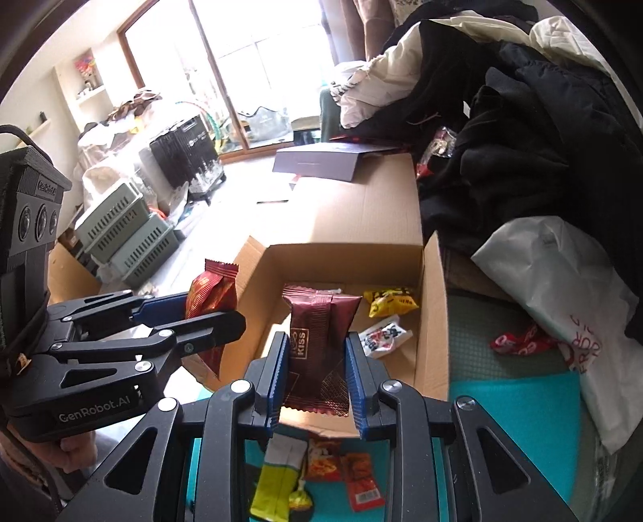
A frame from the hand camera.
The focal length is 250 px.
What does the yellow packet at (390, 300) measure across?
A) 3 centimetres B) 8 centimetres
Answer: A) 3 centimetres
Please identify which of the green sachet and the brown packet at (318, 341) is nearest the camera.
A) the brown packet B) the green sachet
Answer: A) the brown packet
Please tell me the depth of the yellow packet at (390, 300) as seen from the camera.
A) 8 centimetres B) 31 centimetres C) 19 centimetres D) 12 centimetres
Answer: B) 31 centimetres
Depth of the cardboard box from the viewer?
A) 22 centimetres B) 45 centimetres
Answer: A) 22 centimetres
